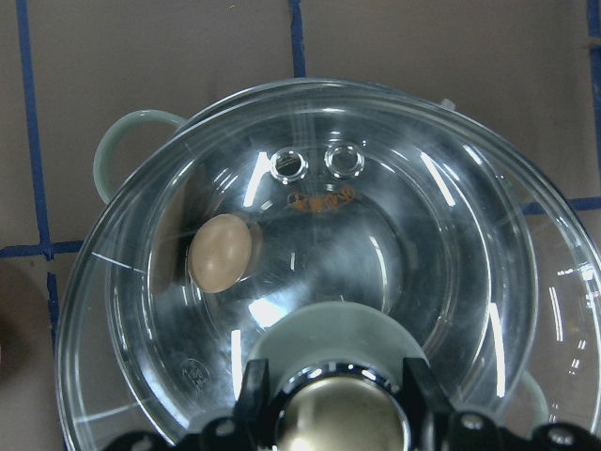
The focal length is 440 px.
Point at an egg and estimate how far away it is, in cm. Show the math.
Location: (222, 243)
Edges: (219, 215), (219, 291)
Size in pixels = 291 − 215 = 76 px
True size ≈ 4.5 cm
Depth = focal length × true size ÷ size in pixels = 440 × 4.5 ÷ 76 = 26.1 cm
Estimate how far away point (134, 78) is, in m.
0.382
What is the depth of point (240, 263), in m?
0.264
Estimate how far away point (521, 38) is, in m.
0.357
